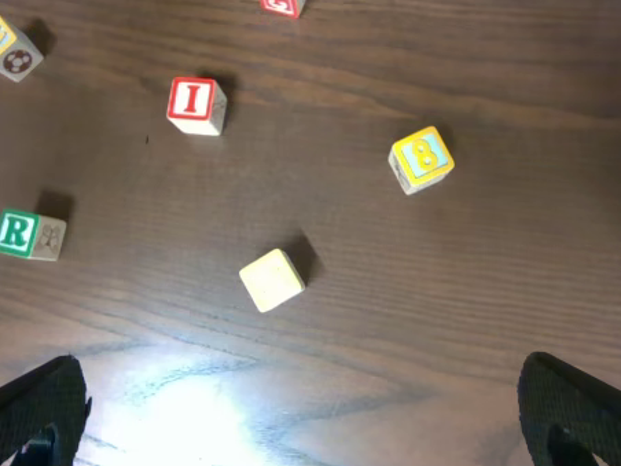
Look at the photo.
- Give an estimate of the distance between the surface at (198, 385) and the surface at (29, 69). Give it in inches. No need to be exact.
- 11 in.
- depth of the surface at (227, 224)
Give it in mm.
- 313 mm.
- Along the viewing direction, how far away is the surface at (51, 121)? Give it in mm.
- 334 mm.
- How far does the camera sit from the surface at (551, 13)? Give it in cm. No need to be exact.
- 31 cm.
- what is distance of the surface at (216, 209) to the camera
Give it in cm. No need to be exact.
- 32 cm.
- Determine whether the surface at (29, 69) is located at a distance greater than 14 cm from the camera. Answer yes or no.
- Yes.
